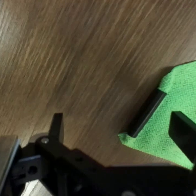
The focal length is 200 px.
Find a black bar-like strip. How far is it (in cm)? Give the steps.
Pixel: (147, 114)
Opposite edges: (129, 135), (161, 90)
Apparent size = √((161 − 129)² + (135 − 90)²) = 55 px
Physical size ≈ 5.0 cm
Depth = focal length × physical size ÷ apparent size = 200 × 5.0 ÷ 55 = 18.2 cm
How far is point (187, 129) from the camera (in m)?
0.138
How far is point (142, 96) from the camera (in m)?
0.183
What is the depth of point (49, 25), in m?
0.152
